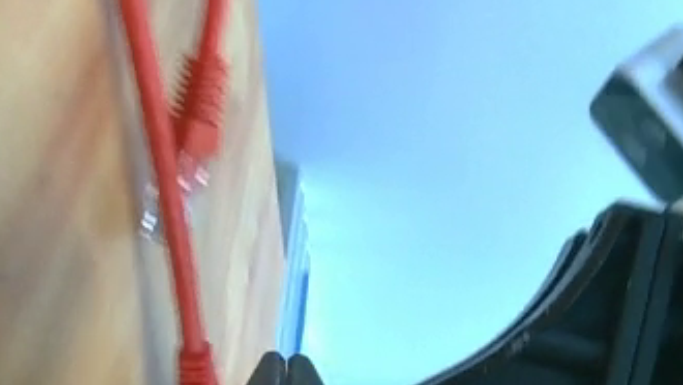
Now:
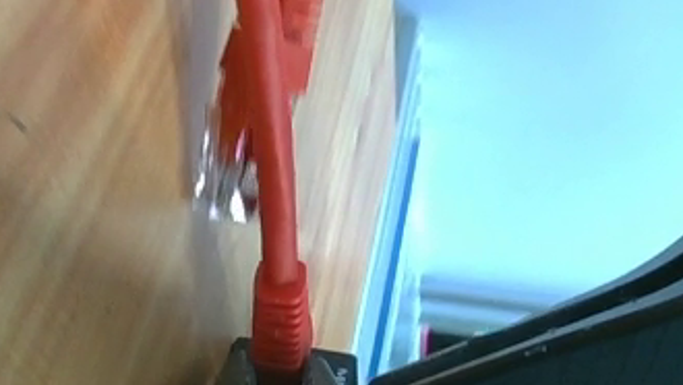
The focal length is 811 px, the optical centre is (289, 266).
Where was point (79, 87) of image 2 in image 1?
[43, 256]
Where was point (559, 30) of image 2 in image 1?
[419, 171]
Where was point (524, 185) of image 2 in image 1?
[407, 305]
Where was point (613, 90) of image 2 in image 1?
[471, 218]
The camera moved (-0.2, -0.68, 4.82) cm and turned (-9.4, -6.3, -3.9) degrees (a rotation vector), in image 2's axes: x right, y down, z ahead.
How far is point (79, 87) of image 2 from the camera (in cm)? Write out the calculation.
Same point in image 1: (43, 256)
Lens distortion: small
Without the rotation = (43, 256) rotated by (9.4, 6.3, 3.9) degrees = (140, 110)
Shift in x = 140 - 79 = 61 px
Pixels from centre = 140 - 289 = -149 px
Depth = (focal length * move right - pixels from centre * move ahead) / shift = (811 * (-0.2) - (-149) * 4.82) / 61 = (-162.2 - (-718.18)) / 61 = 555.98 / 61 = 9.1 cm
